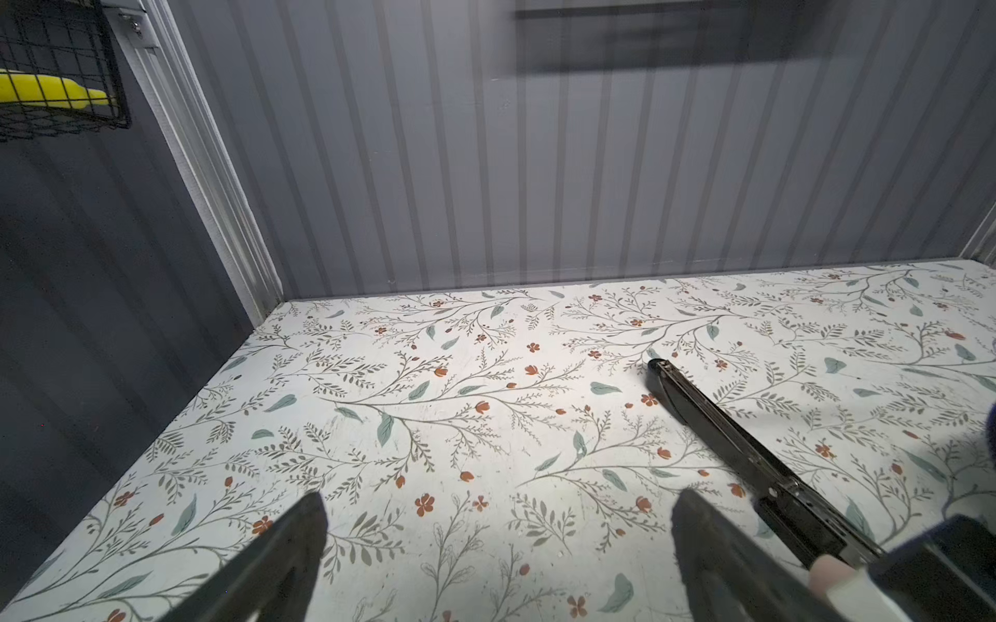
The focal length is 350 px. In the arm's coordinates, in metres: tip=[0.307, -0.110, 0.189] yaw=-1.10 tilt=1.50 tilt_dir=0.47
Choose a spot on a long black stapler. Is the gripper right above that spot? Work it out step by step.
Long black stapler: pixel (727, 447)
Going straight down, the gripper lands: below the image
Error right in the image ≈ 0.184 m
Error up in the image ≈ 0.136 m
Image right, in the arm's axes = (cos(yaw), sin(yaw)) = (cos(-1.10), sin(-1.10)) = (0.454, -0.891)
Image up, in the arm's axes = (-sin(yaw), cos(yaw)) = (0.891, 0.454)
Move = error right × image right + error up × image up = 0.184 × (0.454, -0.891) + 0.136 × (0.891, 0.454) = (0.205, -0.102) m
Target = tip + move = (0.307, -0.110) + (0.205, -0.102) = (0.512, -0.212) m
Distance to move = √(0.205² + (-0.102)²) = 0.229 m
Lined up (within 0.02 m)? 0.229 ≥ 0.02, so no
